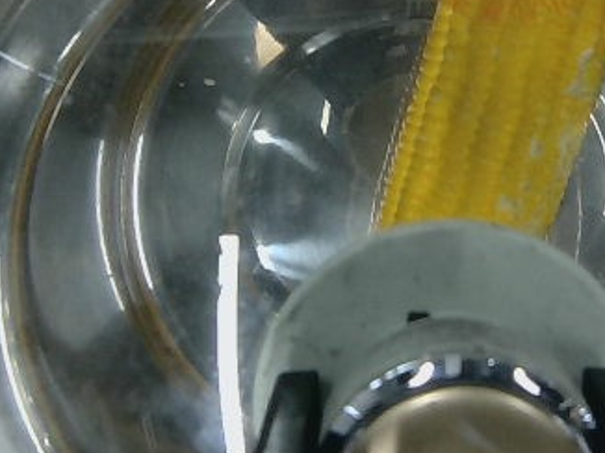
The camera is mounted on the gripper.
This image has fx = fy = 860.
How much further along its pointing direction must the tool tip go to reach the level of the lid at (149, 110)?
About 8.8 centimetres
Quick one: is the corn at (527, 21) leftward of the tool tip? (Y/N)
N
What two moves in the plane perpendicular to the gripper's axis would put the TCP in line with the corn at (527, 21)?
Right: 2.5 centimetres; up: 7.2 centimetres
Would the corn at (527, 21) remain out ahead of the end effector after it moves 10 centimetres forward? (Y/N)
N
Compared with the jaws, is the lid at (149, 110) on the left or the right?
Left
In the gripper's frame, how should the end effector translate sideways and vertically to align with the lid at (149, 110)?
Left: 7.9 centimetres; up: 4.7 centimetres
